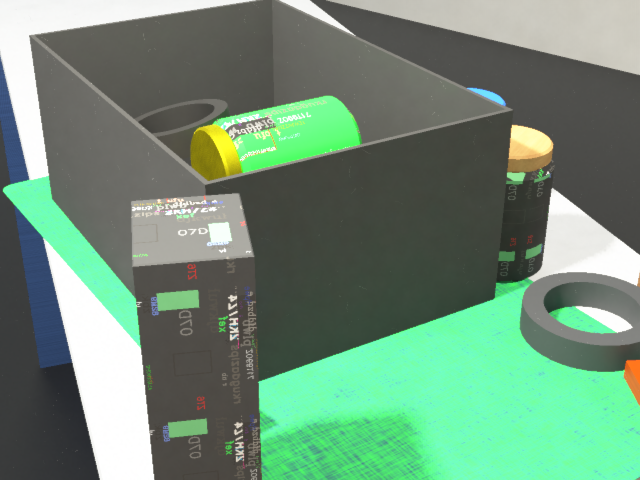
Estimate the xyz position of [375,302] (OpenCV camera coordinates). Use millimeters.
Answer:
(43, 48, 774)

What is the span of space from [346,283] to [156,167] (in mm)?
164

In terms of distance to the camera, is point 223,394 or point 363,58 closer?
point 223,394

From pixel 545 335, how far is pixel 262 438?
0.769 ft

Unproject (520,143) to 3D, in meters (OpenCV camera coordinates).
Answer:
(0.167, -0.080, 0.835)

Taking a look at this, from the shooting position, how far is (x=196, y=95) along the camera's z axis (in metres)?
1.05

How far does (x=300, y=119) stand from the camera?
830 mm

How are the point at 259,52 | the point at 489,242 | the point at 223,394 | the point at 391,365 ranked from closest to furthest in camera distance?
the point at 223,394
the point at 391,365
the point at 489,242
the point at 259,52

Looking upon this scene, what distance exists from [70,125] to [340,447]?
0.40 metres

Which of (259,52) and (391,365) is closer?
(391,365)

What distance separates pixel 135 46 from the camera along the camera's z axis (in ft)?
3.25

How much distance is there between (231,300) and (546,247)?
489 millimetres

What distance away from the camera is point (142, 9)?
64.23 inches

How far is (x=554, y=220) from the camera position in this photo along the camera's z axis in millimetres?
976

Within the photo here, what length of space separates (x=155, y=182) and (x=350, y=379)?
0.20 m

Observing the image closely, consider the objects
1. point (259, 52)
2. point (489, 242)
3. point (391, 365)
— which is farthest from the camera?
point (259, 52)

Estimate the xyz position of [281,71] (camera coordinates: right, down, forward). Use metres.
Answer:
(-0.041, -0.180, 1.069)

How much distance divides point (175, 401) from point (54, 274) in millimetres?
388

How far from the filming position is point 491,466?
0.66 meters

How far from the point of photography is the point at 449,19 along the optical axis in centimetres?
436.3

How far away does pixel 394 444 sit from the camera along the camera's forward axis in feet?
2.24

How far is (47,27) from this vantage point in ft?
5.06
